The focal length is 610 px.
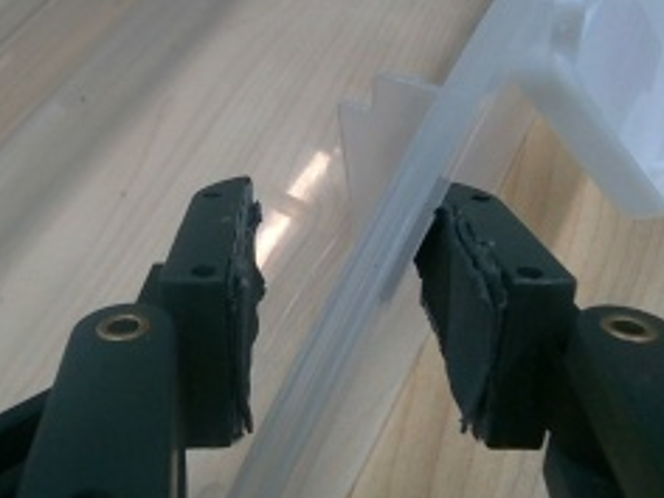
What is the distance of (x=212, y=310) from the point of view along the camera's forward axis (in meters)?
0.08

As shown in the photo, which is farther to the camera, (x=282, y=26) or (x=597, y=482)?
(x=282, y=26)

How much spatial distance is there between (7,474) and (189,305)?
0.093 ft

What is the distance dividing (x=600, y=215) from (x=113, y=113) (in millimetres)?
179

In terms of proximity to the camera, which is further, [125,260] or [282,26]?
[282,26]

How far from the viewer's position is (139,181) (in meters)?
0.22

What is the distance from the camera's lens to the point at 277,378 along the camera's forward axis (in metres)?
0.17

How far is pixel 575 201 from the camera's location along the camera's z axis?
198 millimetres

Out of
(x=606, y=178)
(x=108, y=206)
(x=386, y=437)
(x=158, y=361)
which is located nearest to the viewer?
(x=158, y=361)

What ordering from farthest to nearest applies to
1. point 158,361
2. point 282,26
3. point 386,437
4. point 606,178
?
point 282,26 → point 386,437 → point 606,178 → point 158,361

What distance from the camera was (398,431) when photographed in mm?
165

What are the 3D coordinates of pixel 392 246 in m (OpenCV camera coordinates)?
(0.009, 0.000, 0.093)

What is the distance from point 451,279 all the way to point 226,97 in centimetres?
16.5

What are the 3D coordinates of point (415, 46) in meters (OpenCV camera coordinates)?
(0.032, -0.079, 0.240)

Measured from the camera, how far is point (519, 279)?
3.05 inches

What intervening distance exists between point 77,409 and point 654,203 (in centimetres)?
11.8

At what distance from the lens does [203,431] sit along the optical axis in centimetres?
8.3

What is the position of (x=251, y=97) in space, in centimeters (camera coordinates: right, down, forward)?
(-3.1, -5.8, 23.3)

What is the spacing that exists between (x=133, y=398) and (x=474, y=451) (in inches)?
4.68

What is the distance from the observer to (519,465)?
0.16 m

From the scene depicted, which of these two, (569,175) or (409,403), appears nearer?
(409,403)

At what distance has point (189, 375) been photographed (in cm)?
8.1

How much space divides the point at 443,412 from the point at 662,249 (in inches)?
3.31
